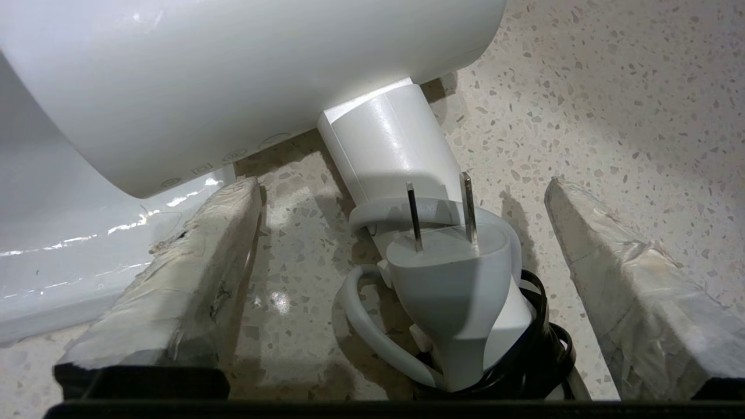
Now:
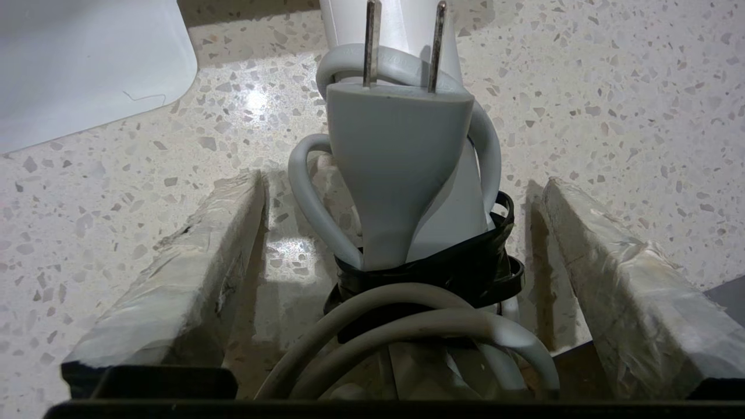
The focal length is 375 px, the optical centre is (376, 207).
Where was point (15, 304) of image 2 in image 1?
out of view
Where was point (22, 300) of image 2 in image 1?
out of view
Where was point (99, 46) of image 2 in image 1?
[163, 232]
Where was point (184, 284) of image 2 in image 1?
on the gripper
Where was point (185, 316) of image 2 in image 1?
on the gripper
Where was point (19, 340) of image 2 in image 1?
out of view
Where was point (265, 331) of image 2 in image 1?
out of view
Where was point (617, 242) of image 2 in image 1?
on the gripper
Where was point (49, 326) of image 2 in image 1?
out of view
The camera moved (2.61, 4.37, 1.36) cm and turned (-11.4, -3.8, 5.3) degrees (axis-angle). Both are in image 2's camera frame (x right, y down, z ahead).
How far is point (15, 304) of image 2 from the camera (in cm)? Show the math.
Same point in image 1: out of view, so can't triangulate
Depth by eye ≈ 12.1 cm
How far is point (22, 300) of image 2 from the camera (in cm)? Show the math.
Same point in image 1: out of view, so can't triangulate
Depth by eye ≈ 12.1 cm
